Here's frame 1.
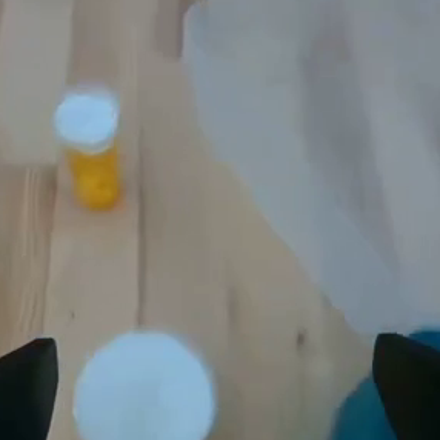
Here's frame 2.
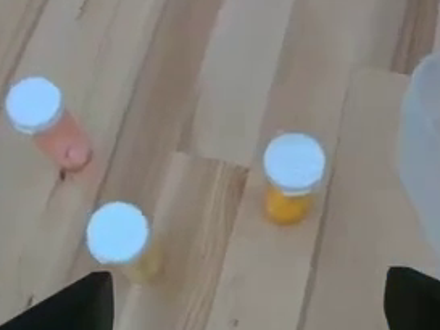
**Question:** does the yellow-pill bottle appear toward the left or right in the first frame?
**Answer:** left

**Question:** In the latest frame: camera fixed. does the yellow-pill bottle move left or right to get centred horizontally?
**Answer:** left

